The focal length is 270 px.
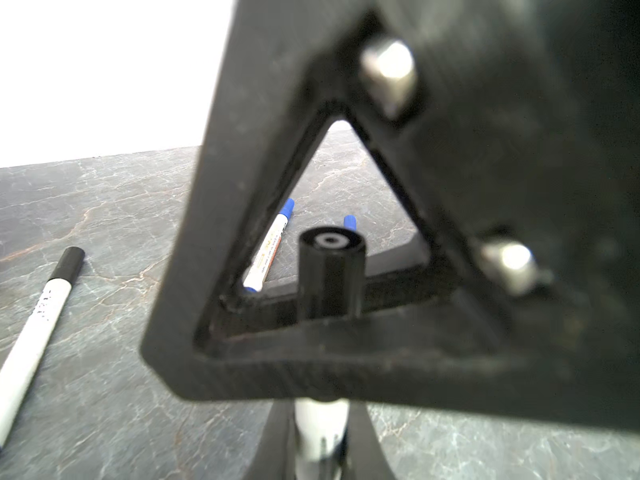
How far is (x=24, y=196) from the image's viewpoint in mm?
280

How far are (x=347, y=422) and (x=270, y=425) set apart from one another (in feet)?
0.060

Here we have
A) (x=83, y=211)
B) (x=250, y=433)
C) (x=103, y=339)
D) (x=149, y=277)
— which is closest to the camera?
(x=250, y=433)

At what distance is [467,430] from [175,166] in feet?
1.323

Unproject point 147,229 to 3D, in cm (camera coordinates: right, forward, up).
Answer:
(-17.0, 26.0, 1.0)

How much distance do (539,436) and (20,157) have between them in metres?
0.585

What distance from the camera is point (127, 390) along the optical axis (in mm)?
152

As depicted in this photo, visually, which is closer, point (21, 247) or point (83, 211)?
point (21, 247)

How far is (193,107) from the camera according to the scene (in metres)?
0.423

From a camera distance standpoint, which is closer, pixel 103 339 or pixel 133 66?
pixel 103 339

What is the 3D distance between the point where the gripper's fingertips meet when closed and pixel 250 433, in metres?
0.075

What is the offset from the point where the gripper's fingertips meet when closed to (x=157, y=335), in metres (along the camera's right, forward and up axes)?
(-0.028, -0.043, 0.032)

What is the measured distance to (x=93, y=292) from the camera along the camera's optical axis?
0.199 metres

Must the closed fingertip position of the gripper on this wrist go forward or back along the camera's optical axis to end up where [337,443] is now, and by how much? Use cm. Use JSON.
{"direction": "back", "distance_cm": 2.9}

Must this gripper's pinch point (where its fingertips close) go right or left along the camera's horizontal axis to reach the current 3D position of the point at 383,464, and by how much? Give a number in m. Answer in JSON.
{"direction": "right", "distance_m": 0.017}

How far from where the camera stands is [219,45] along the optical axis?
40.6cm

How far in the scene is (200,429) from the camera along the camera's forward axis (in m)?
0.142

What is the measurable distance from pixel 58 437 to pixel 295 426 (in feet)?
0.490

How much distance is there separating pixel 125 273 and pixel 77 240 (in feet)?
0.228

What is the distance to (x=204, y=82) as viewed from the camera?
0.416 metres

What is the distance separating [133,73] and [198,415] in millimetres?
422

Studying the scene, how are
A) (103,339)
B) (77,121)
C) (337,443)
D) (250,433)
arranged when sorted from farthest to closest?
1. (77,121)
2. (103,339)
3. (250,433)
4. (337,443)

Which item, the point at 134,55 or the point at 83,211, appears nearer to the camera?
the point at 83,211

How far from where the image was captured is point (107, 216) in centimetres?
26.9

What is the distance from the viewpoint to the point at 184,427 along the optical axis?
0.142 metres

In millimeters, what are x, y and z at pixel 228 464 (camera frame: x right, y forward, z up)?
(-45, 133, -103)

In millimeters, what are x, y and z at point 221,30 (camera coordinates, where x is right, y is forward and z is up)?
(-150, 399, 297)
